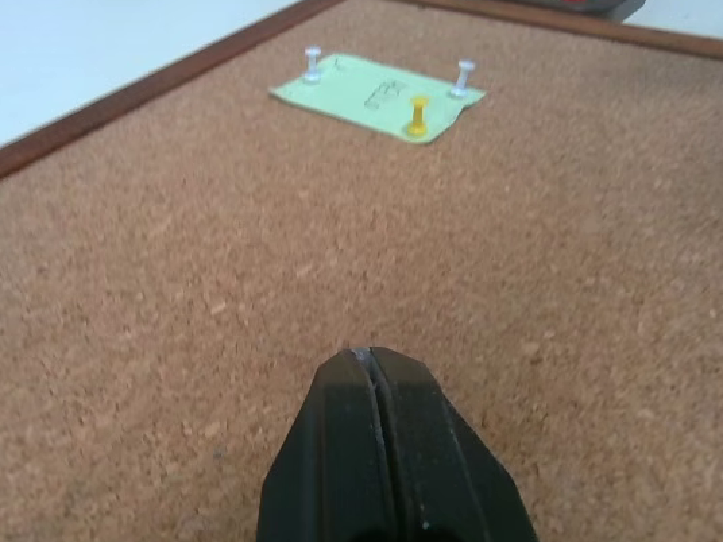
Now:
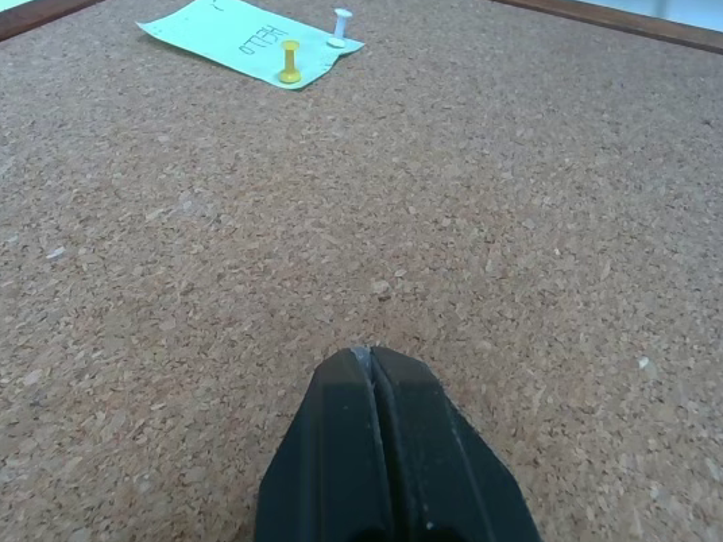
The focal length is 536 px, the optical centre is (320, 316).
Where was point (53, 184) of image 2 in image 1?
[209, 240]
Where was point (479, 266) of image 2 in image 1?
[630, 328]
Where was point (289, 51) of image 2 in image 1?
[418, 107]
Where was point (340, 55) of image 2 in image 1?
[464, 107]
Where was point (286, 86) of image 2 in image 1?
[414, 140]
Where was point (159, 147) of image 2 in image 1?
[301, 204]
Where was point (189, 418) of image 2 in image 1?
hidden
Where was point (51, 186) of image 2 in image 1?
[208, 243]
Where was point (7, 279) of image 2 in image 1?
[178, 333]
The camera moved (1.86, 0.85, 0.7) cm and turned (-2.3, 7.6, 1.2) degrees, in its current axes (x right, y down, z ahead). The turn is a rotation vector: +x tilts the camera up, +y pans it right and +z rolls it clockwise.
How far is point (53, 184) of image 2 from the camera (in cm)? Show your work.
In image 1: (209, 240)
Lens distortion: small
Without the rotation = (209, 240) rotated by (2.3, -7.6, -1.2) degrees = (129, 218)
Parallax in x = 129 - 53 = 76 px
Pixels from centre = 129 - 320 = -191 px
Depth = (focal length * move right - pixels from centre * move ahead) / parallax = (536 * 1.86 - (-191) * 0.7) / 76 = (996.96 - (-133.7)) / 76 = 1130.66 / 76 = 14.9 cm
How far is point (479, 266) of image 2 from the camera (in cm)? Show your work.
In image 1: (630, 328)
Lens distortion: small
Without the rotation = (630, 328) rotated by (2.3, -7.6, -1.2) degrees = (541, 301)
Parallax in x = 541 - 479 = 62 px
Pixels from centre = 541 - 320 = 221 px
Depth = (focal length * move right - pixels from centre * move ahead) / parallax = (536 * 1.86 - 221 * 0.7) / 62 = (996.96 - 154.7) / 62 = 842.26 / 62 = 13.6 cm
